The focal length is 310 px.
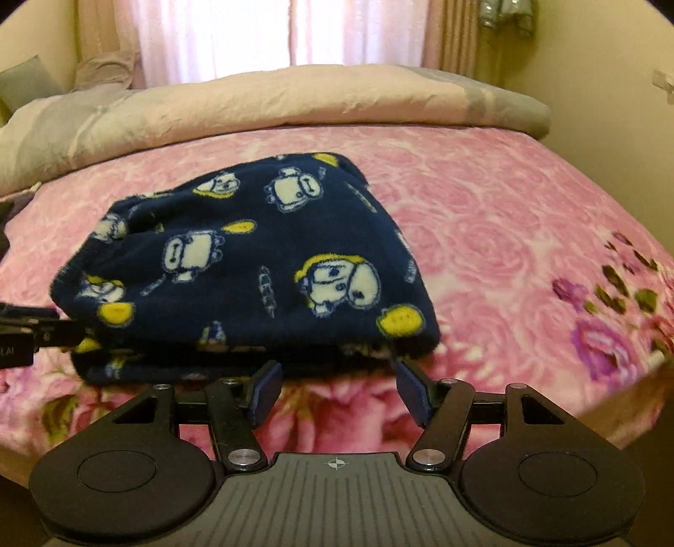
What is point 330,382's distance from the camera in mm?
200

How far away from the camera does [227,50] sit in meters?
1.346

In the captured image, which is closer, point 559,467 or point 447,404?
point 559,467

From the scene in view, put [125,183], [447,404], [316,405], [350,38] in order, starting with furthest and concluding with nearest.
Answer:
[350,38], [125,183], [316,405], [447,404]

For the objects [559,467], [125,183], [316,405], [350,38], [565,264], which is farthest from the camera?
[350,38]

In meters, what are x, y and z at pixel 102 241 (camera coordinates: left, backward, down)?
(0.195, -0.219, -0.043)

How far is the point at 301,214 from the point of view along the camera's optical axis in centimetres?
22.8

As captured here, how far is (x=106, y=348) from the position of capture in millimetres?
195

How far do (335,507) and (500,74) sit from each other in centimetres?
224.5

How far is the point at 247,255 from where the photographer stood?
0.674ft

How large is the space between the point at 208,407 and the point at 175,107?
0.807 metres

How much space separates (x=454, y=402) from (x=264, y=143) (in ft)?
2.055

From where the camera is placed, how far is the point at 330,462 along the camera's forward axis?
5.7cm

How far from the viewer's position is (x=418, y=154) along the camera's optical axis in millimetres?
531

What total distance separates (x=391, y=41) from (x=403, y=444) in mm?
1915

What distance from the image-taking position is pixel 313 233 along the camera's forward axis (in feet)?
0.715

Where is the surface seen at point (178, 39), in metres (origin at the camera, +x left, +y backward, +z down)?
(0.882, -1.246, -1.481)

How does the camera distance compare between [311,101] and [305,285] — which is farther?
[311,101]

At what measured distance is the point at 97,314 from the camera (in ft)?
0.587

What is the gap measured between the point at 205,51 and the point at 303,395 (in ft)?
6.481

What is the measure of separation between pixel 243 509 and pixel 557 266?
37.8 cm

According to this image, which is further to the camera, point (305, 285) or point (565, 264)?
point (565, 264)

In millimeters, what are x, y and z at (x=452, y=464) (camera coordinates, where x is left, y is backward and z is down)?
(-26, -56, 36)
